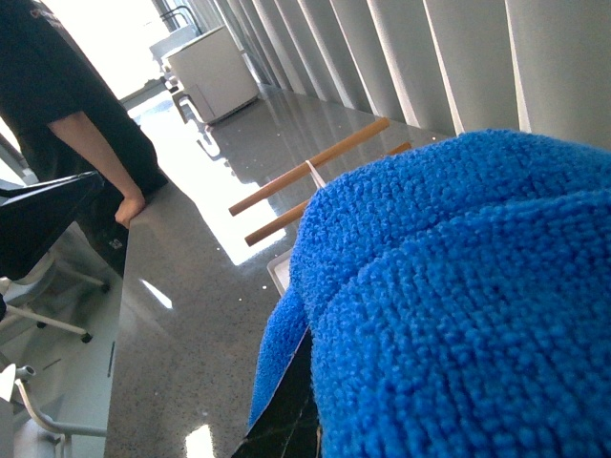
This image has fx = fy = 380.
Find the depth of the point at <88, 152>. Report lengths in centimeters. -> The point at <88, 152> sits about 104.2cm away.
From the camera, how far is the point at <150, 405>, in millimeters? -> That's 490mm.
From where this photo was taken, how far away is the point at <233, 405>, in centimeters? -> Looks like 43.2cm.
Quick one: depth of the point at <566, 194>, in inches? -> It's 2.5in away.
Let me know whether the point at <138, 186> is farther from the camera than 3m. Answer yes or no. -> No
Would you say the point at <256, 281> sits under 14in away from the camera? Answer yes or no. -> No
